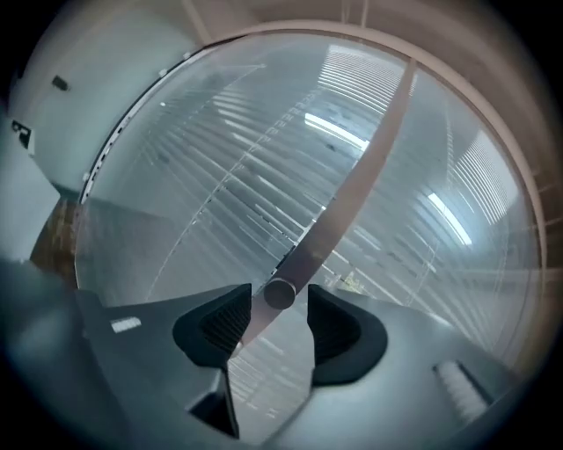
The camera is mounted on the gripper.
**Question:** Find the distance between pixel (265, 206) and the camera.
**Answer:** Approximately 18.4 cm.

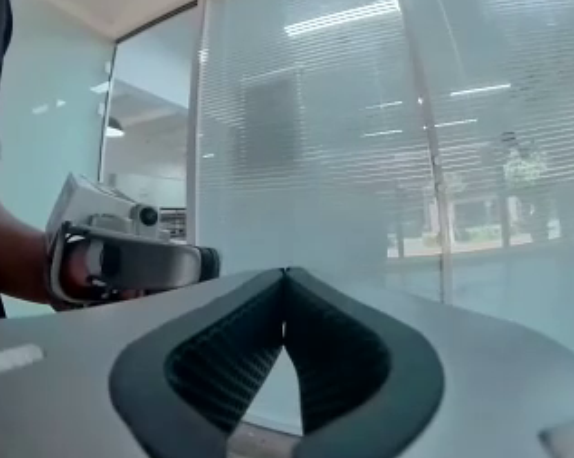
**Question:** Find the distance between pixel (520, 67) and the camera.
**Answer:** Approximately 71.3 cm.

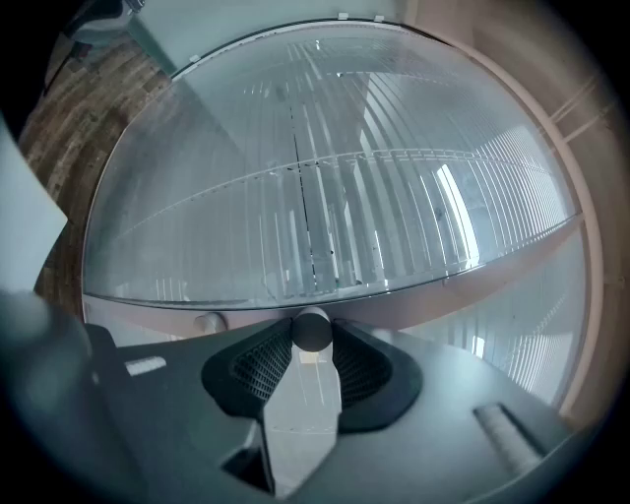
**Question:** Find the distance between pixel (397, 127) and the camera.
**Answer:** Approximately 16.5 cm.

